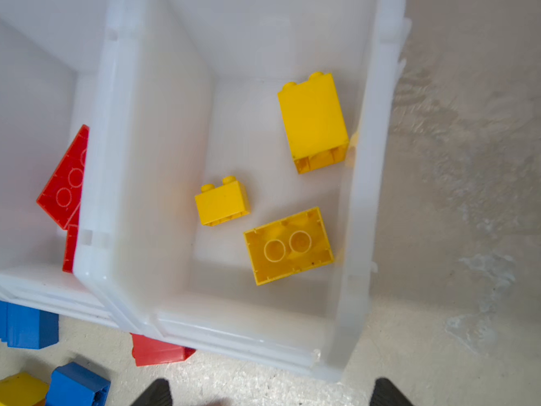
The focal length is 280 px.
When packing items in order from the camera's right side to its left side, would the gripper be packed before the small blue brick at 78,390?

yes

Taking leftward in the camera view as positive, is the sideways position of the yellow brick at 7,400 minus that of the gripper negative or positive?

positive

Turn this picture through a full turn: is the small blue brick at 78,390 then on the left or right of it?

left

